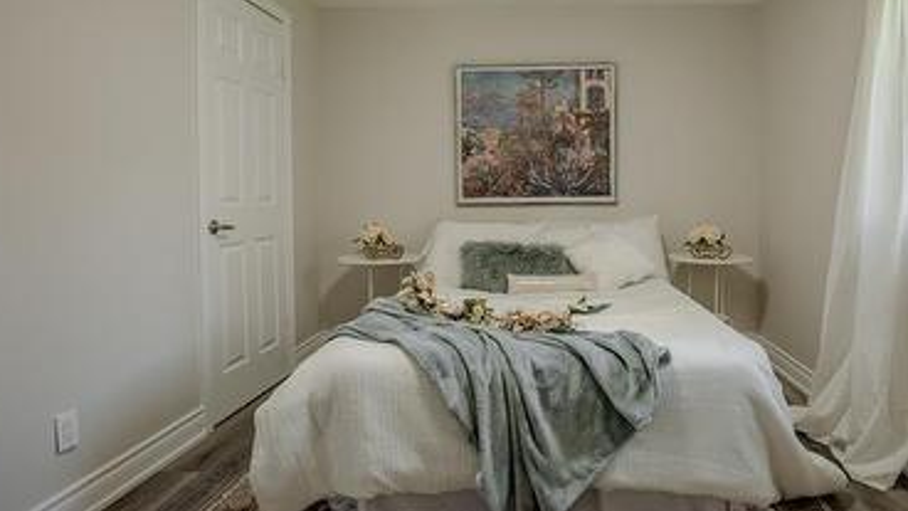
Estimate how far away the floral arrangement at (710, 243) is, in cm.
363.3
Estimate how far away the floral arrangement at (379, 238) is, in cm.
367.6
